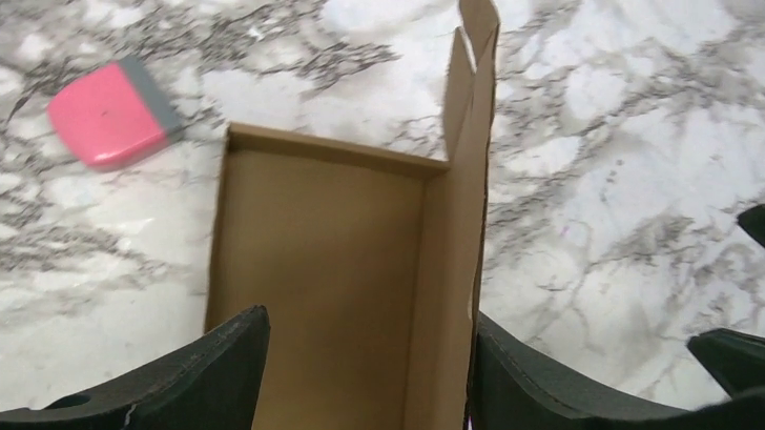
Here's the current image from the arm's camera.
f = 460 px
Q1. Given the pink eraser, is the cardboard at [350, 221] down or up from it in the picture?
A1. down

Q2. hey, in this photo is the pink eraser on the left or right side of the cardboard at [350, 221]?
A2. left

